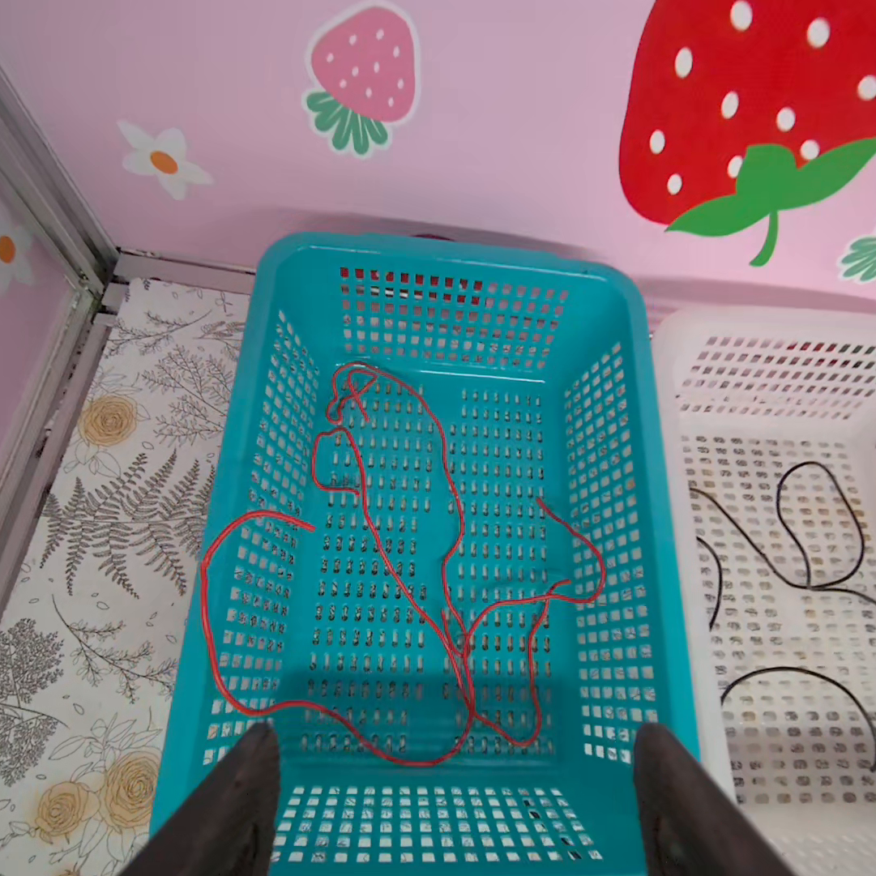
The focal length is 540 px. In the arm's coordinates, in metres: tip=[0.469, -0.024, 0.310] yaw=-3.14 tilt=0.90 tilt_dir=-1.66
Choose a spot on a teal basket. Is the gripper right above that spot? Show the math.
Teal basket: pixel (513, 335)
Where the gripper would land: (406, 725)
Offset right in the image ~ 0.072 m
Offset up in the image ~ 0.258 m
Image right, in the arm's axes = (cos(yaw), sin(yaw)) = (cos(-3.14), sin(-3.14)) = (-1.000, -0.002)
Image up, in the arm's axes = (-sin(yaw), cos(yaw)) = (0.002, -1.000)
Move = offset right * image right + offset up * image up = 0.072 * (-1.000, -0.002) + 0.258 * (0.002, -1.000) = (-0.071, -0.258) m
Goal = tip + move = (0.469, -0.024) + (-0.071, -0.258) = (0.398, -0.282) m
Distance to move = sqrt((-0.071)**2 + (-0.258)**2) = 0.268 m
Lined up (within 0.02 m)? 0.268 >= 0.02, so no
